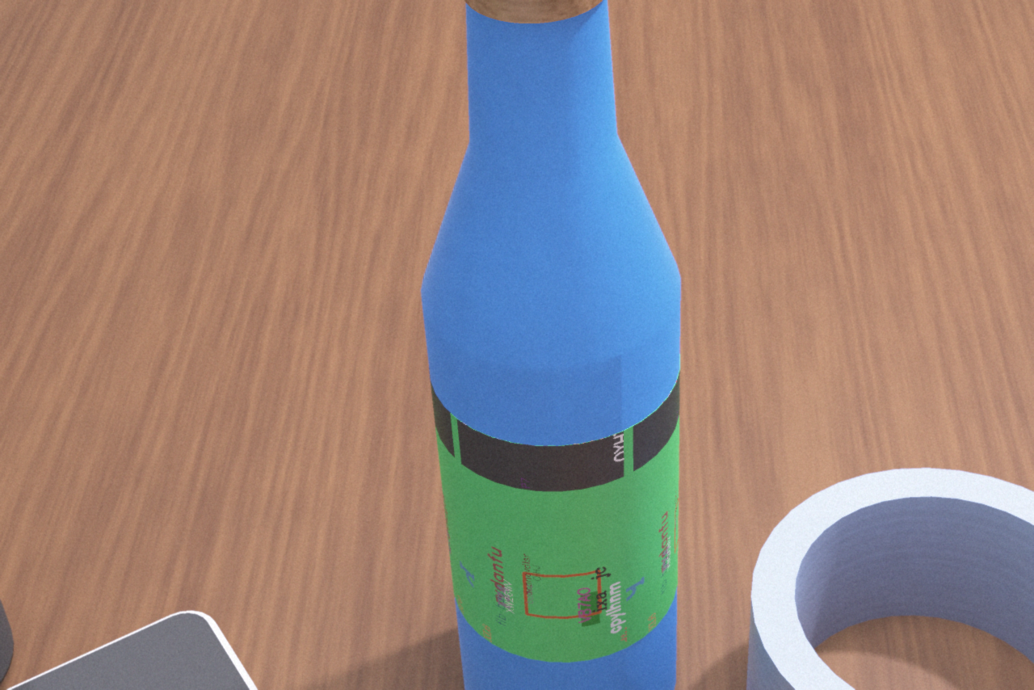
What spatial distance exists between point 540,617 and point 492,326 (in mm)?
90

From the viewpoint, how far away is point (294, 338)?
605 millimetres

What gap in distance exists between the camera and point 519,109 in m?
0.349

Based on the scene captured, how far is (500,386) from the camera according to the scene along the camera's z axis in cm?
37.9

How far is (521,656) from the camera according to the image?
43.7 cm

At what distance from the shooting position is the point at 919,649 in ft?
1.586

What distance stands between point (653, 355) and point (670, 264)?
0.070ft

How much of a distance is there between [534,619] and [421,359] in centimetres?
18.2

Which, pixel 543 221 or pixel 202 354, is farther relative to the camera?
pixel 202 354

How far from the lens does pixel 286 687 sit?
485 mm

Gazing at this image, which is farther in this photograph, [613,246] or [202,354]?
[202,354]

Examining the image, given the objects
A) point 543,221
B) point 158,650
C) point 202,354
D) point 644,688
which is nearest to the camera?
point 543,221

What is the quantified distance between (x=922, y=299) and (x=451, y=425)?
26.0cm

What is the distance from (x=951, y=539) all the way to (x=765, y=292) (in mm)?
161

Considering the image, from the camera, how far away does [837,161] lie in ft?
2.208

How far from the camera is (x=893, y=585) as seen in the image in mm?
485

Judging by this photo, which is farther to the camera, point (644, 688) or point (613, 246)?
point (644, 688)

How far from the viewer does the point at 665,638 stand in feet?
1.481

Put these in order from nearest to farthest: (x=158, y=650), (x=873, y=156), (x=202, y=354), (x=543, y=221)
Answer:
(x=543, y=221), (x=158, y=650), (x=202, y=354), (x=873, y=156)

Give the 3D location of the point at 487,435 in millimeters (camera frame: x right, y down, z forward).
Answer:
(-7, 21, 391)

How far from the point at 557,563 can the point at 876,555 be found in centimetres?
11.0

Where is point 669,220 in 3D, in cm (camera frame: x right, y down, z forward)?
(5.8, -4.7, 64.8)

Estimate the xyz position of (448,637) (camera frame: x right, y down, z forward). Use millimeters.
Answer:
(-20, 84, 496)
